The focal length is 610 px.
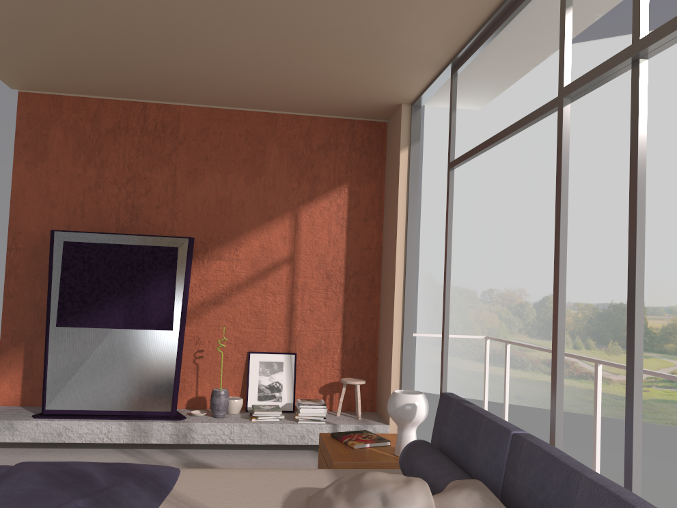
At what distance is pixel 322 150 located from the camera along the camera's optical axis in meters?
5.97

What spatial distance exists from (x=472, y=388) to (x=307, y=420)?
18002mm

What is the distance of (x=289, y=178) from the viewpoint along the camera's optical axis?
5912 millimetres

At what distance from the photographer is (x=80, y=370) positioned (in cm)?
510

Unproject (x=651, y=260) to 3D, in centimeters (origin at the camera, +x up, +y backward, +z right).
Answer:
(-20, -1950, 1004)

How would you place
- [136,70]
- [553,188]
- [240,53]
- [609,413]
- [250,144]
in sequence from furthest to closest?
1. [553,188]
2. [609,413]
3. [250,144]
4. [136,70]
5. [240,53]

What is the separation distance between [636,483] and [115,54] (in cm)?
436

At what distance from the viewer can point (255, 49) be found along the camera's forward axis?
4.40 metres

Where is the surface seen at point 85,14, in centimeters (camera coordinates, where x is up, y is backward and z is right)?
(156, -394, -165)

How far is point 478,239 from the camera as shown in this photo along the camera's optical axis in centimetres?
2250

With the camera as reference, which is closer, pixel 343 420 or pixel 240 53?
pixel 240 53

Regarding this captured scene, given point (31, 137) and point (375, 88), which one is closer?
point (375, 88)

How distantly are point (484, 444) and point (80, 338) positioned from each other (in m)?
3.88

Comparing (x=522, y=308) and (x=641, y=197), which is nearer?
(x=641, y=197)

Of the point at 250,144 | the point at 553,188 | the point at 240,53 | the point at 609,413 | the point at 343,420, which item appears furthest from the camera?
the point at 553,188

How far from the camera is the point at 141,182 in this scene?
5702 mm

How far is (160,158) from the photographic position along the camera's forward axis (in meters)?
5.74

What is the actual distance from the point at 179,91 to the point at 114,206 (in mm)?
1233

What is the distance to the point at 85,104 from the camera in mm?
5666

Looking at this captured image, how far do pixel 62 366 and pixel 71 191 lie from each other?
5.32 feet

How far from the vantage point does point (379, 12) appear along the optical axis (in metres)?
3.74

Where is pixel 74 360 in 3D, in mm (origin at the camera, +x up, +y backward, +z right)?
(-901, -5103, -2229)

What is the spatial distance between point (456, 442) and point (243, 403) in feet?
11.2
